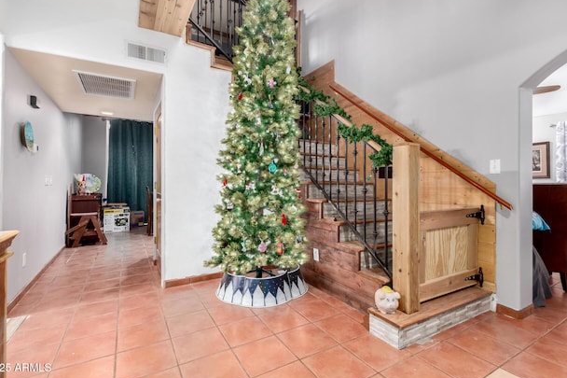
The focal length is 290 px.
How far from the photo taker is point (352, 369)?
1.64 metres

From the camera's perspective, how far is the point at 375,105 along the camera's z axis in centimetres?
347

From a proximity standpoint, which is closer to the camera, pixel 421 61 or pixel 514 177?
pixel 514 177

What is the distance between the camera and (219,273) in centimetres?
331

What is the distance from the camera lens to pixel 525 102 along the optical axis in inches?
87.7

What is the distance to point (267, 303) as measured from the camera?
250 centimetres

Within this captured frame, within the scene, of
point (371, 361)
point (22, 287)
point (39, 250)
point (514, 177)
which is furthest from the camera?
point (39, 250)

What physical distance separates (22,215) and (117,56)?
181 cm

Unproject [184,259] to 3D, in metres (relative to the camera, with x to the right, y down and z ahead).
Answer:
(-1.07, 0.75, 3.10)

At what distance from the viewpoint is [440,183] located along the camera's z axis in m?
2.75

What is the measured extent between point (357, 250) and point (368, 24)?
2.84 metres

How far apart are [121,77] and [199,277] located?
2298mm

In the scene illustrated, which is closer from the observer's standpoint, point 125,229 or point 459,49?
point 459,49

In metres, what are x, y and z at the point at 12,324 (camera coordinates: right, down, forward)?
(-2.05, 1.02, 2.19)

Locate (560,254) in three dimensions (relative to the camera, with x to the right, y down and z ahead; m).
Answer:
(2.64, 0.62, 2.76)

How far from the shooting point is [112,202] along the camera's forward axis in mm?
7303

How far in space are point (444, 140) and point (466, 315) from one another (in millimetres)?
1507

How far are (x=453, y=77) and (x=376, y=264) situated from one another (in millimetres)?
1838

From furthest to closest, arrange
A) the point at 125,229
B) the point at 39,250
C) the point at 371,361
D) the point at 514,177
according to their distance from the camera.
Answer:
the point at 125,229 → the point at 39,250 → the point at 514,177 → the point at 371,361

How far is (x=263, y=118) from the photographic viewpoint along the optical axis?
2638 millimetres

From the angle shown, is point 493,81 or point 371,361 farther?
point 493,81

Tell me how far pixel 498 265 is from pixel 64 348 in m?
3.22

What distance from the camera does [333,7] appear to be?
4.13m
